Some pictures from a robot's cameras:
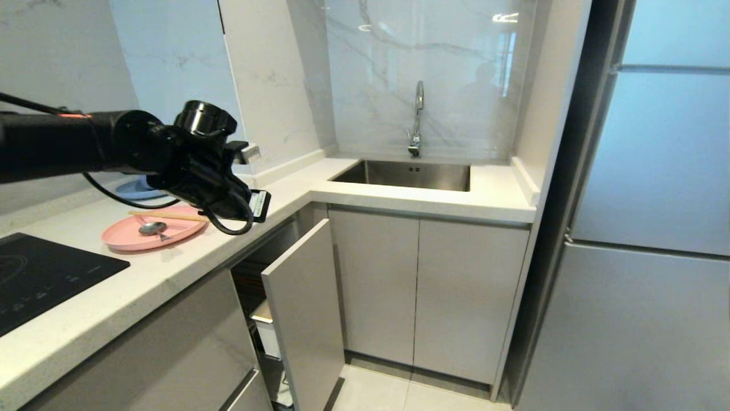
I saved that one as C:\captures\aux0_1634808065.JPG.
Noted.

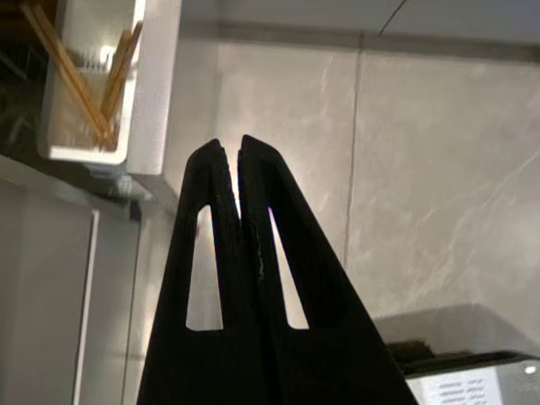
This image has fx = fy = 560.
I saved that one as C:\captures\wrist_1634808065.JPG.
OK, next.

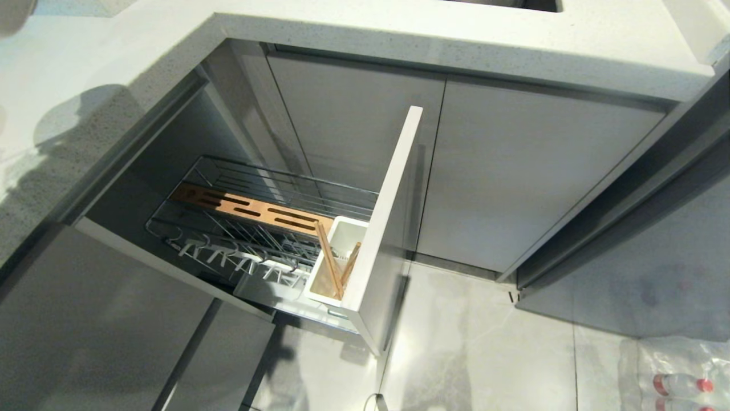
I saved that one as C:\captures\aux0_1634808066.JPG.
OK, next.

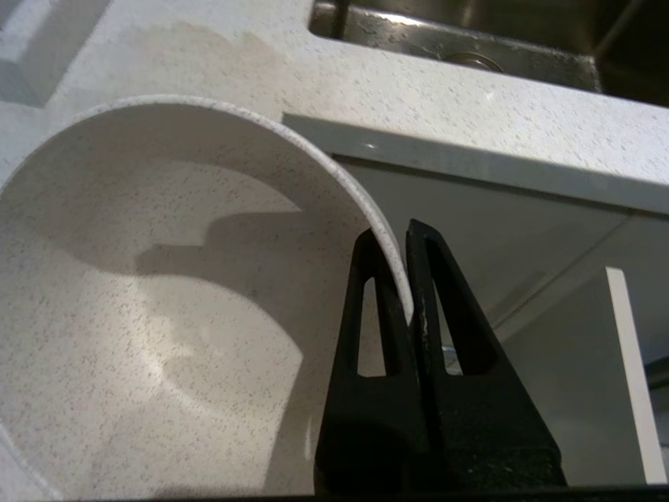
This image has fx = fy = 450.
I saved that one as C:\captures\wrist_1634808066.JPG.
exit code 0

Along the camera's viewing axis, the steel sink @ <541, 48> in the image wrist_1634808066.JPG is 82.1 cm out.
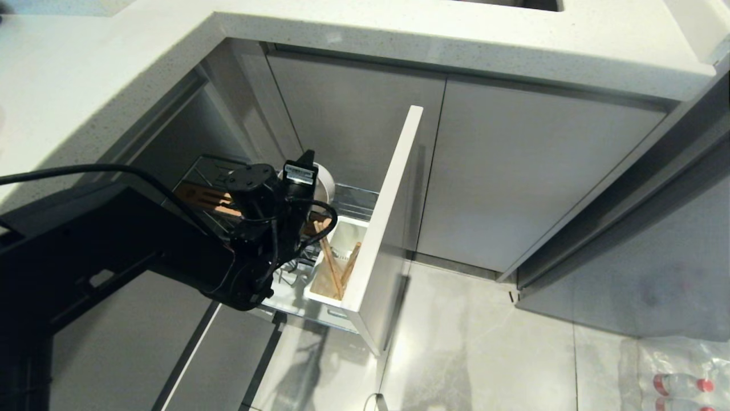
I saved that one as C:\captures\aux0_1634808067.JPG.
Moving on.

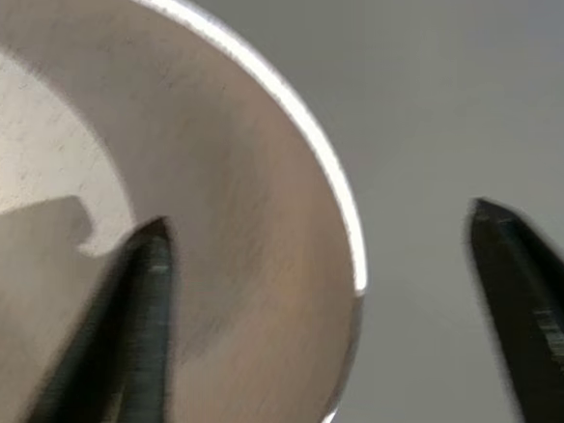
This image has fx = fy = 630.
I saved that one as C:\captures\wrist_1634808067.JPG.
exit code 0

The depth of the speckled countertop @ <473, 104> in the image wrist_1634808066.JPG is 43.8 cm.
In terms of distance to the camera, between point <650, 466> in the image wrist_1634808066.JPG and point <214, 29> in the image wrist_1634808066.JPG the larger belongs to point <214, 29> in the image wrist_1634808066.JPG.
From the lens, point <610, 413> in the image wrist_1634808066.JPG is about 36.0 cm away.
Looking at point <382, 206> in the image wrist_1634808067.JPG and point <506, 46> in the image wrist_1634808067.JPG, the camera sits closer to point <506, 46> in the image wrist_1634808067.JPG.
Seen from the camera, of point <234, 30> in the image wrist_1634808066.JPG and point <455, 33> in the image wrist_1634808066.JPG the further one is point <455, 33> in the image wrist_1634808066.JPG.
